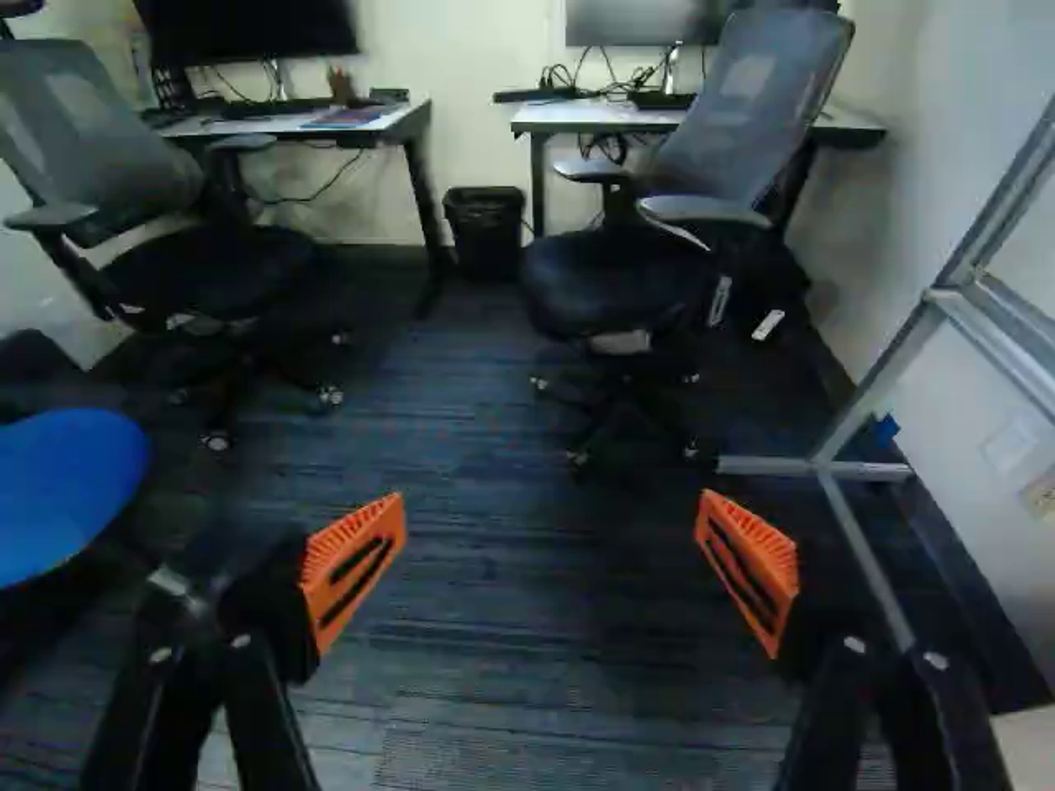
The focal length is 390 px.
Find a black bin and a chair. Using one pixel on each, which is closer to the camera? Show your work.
Black bin: pixel (487, 229), depth ≈ 183.7 cm
Chair: pixel (198, 272), depth ≈ 108.8 cm
Compare the depths: 108.8 < 183.7
Closer: chair
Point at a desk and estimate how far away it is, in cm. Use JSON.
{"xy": [304, 121], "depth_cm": 140.2}
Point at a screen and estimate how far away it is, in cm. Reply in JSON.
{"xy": [248, 27], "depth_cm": 140.7}
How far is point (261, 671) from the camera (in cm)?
9.5
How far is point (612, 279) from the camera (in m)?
0.97
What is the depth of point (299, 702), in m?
0.82
